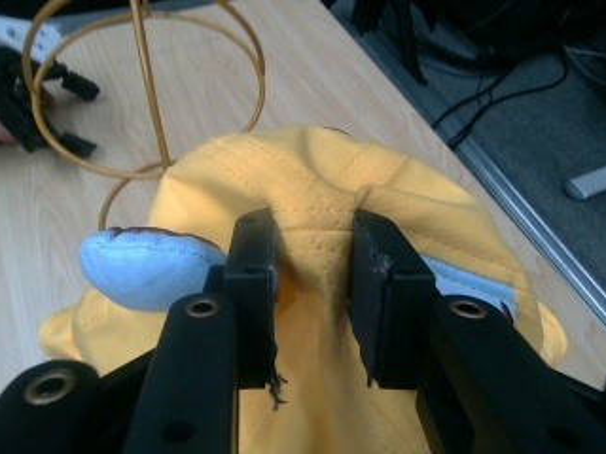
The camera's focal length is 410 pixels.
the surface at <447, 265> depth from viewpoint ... 102 mm
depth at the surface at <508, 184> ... 1317 mm
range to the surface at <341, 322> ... 99 mm
